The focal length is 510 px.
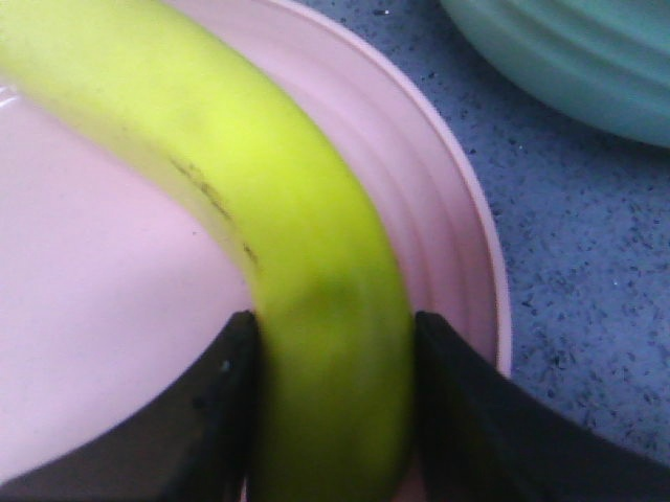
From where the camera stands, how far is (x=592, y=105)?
0.13 meters

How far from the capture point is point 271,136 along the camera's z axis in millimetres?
113

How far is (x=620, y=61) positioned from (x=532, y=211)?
6.7 centimetres

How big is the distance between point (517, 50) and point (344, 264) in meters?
0.07

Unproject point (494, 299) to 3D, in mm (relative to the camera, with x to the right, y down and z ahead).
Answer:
(40, 18, 131)

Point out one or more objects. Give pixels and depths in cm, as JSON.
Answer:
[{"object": "banana", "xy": [315, 303], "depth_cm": 10.4}, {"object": "plate", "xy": [95, 315], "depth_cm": 14.2}]

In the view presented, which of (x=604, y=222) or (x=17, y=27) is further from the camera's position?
(x=604, y=222)

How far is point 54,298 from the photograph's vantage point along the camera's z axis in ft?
0.47

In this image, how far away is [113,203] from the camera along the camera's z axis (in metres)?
0.15

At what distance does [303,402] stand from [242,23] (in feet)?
0.36

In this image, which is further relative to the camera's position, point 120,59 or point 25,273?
point 25,273

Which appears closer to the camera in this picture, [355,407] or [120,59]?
[355,407]

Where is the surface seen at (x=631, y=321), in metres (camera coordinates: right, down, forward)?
(0.086, 0.026, 0.151)

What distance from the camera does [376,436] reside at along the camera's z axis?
97 millimetres

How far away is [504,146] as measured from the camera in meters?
0.17

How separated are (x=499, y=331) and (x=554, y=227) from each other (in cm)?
5.1

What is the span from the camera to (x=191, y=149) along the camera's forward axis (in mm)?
114

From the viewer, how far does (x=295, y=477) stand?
9.6 centimetres
